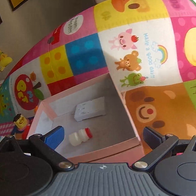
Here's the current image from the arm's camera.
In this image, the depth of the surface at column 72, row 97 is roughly 320 millimeters.
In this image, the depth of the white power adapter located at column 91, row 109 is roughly 291 millimeters.
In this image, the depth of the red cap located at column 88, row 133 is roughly 245 millimeters.
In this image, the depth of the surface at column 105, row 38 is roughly 306 millimeters.
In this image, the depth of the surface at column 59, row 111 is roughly 348 millimeters.
